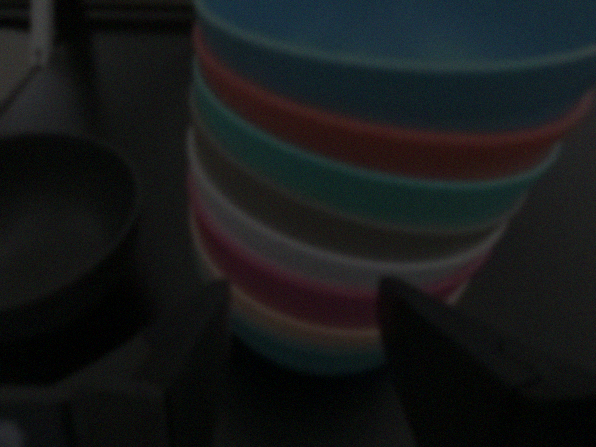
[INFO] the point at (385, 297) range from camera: 101 millimeters.
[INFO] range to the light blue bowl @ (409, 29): 232 millimeters.
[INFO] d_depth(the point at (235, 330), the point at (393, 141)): 102 millimeters.
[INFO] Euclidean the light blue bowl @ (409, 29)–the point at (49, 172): 255 millimeters.
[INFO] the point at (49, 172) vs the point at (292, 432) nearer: The point at (292, 432).
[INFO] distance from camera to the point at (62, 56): 531 millimeters.
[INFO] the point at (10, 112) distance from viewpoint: 436 millimeters.
